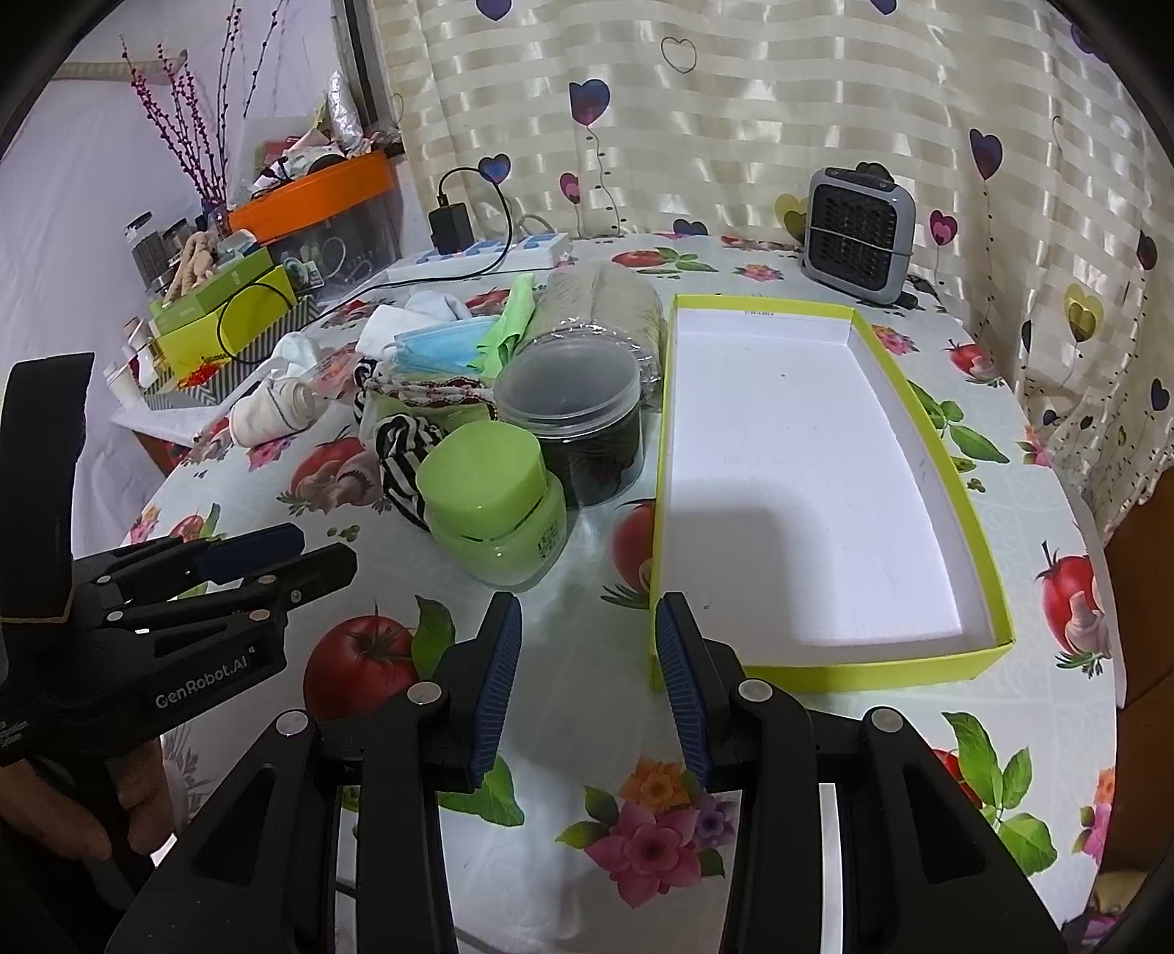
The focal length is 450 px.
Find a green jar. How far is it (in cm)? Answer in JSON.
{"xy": [491, 494], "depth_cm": 16.1}
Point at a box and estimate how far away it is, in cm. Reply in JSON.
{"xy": [821, 538], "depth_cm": 19.5}
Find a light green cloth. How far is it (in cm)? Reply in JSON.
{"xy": [523, 282], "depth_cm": 27.6}
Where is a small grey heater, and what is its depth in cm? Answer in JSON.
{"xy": [862, 216], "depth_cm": 31.5}
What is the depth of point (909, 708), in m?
0.132
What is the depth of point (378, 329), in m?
0.313
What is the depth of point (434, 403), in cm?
23.4
